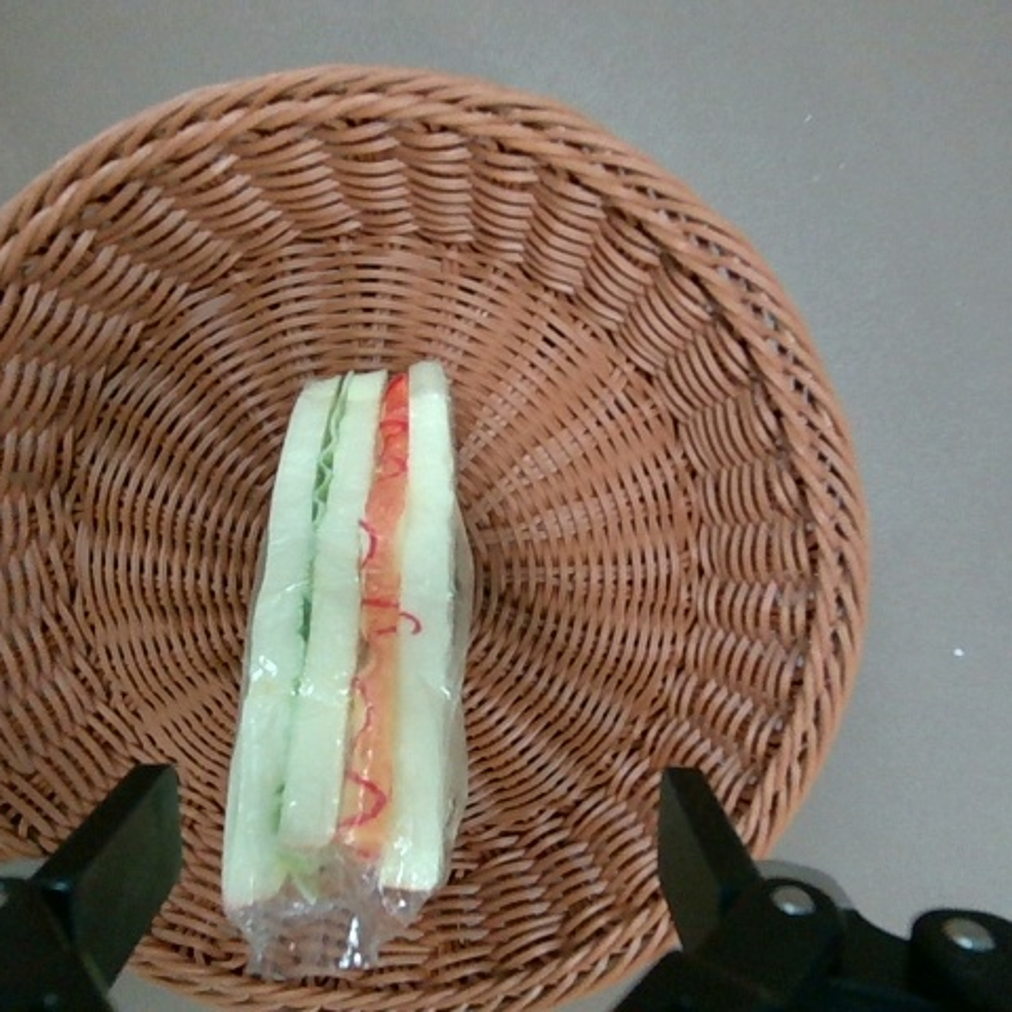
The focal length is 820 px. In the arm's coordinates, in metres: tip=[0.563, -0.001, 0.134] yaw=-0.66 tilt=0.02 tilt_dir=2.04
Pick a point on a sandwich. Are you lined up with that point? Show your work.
Sandwich: pixel (357, 656)
Going straight down, the gripper lands at: (435, 724)
Gap right in the image ≈ -0.019 m
Gap up in the image ≈ 0.013 m
Image right, in the arm's axes = (cos(yaw), sin(yaw)) = (cos(-0.66), sin(-0.66)) = (0.790, -0.613)
Image up, in the arm's axes = (-sin(yaw), cos(yaw)) = (0.613, 0.790)
Move = gap right * image right + gap up * image up = -0.019 * (0.790, -0.613) + 0.013 * (0.613, 0.790) = (-0.007, 0.022) m
Target = tip + move = (0.563, -0.001) + (-0.007, 0.022) = (0.556, 0.021) m
Length of the move = sqrt((-0.007)^2 + 0.022^2) = 0.023 m
Lined up (within 0.02 m)? 0.023 >= 0.02, so no
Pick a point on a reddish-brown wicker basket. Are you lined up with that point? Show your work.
Reddish-brown wicker basket: pixel (692, 443)
Going straight down, the gripper lands at: (435, 724)
Gap right in the image ≈ 0.079 m
Gap up in the image ≈ 0.058 m
Image right, in the arm's axes = (cos(yaw), sin(yaw)) = (cos(-0.66), sin(-0.66)) = (0.790, -0.613)
Image up, in the arm's axes = (-sin(yaw), cos(yaw)) = (0.613, 0.790)
Move = gap right * image right + gap up * image up = 0.079 * (0.790, -0.613) + 0.058 * (0.613, 0.790) = (0.098, -0.003) m
Target = tip + move = (0.563, -0.001) + (0.098, -0.003) = (0.661, -0.004) m
Length of the move = sqrt(0.098^2 + (-0.003)^2) = 0.098 m
Lined up (within 0.02 m)? 0.098 >= 0.02, so no
